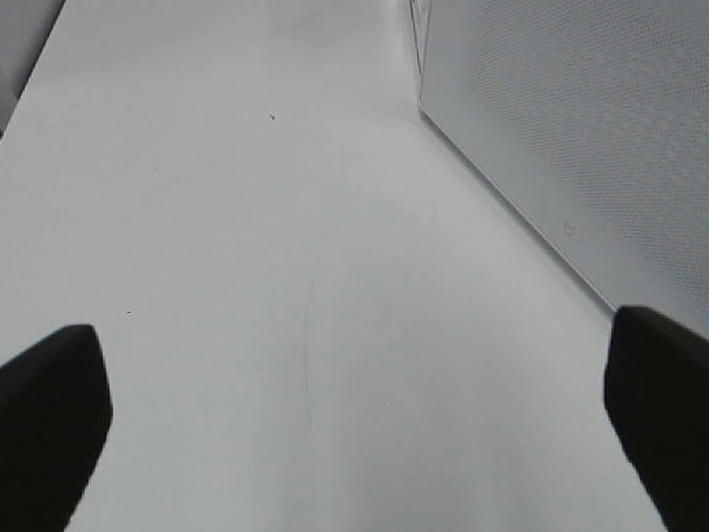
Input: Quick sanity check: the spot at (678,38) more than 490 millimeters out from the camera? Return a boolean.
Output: False
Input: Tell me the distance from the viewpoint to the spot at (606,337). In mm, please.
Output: Around 420 millimeters.
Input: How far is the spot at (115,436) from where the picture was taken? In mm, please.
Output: Around 378 millimeters.
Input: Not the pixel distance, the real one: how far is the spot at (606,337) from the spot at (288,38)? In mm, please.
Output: Around 401 millimeters.
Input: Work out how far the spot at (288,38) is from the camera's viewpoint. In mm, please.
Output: Around 617 millimeters.
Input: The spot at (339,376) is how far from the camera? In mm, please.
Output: Around 402 millimeters.
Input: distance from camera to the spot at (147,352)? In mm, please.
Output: Around 410 millimeters.
